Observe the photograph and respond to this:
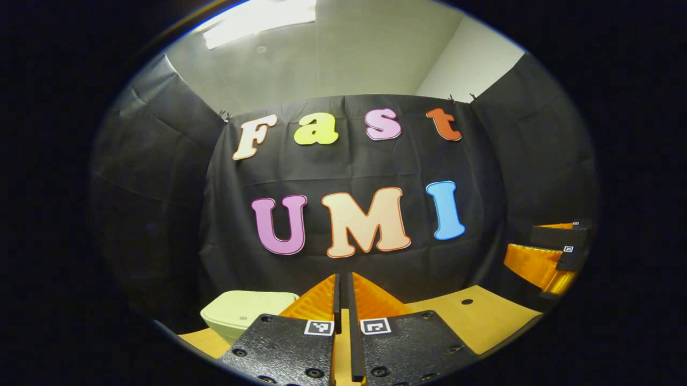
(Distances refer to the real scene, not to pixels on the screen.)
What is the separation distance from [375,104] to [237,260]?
1.211 meters

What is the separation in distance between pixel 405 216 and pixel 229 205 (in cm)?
86.4

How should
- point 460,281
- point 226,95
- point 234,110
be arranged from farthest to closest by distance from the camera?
point 234,110, point 226,95, point 460,281

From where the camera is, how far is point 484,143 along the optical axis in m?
0.655

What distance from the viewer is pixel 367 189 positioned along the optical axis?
707mm

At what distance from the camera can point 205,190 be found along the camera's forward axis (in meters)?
0.745

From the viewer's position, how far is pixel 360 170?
73.7cm

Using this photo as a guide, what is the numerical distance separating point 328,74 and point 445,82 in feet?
4.401

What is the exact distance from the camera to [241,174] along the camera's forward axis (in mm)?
785

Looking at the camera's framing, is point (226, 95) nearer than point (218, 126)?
No

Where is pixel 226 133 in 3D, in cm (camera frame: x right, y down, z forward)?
(-76.1, -46.3, 86.2)

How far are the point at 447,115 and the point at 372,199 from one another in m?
0.711

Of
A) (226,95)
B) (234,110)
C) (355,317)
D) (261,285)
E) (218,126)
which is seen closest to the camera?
(355,317)

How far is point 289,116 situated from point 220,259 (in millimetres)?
985

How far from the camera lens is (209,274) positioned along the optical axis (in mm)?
631

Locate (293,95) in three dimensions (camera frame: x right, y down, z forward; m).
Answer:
(-0.679, -1.561, 1.886)

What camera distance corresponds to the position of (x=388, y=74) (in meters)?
1.547

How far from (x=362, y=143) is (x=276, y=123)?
1.658ft

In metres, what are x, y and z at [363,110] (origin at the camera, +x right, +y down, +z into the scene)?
(0.107, -0.527, 0.815)

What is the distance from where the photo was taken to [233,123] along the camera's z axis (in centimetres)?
88.7

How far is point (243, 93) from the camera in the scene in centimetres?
162.7

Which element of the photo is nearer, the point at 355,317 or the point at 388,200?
the point at 355,317

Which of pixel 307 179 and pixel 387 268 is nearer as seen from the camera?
pixel 387 268
